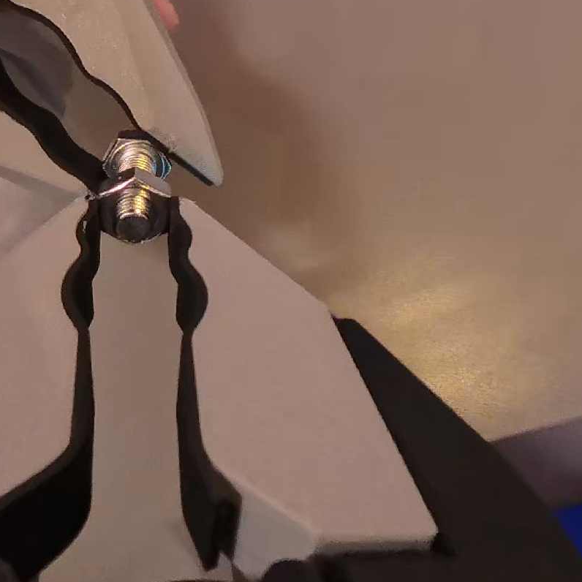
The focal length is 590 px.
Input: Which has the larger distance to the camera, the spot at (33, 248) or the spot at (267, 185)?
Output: The spot at (267, 185).
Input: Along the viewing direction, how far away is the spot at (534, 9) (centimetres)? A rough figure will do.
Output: 29 centimetres.
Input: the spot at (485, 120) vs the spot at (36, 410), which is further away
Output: The spot at (485, 120).
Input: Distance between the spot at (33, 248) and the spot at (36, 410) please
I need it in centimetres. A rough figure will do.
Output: 4 centimetres.
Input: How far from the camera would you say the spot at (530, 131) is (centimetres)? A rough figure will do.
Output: 29 centimetres.
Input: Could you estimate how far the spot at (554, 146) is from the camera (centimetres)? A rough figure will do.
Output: 30 centimetres.
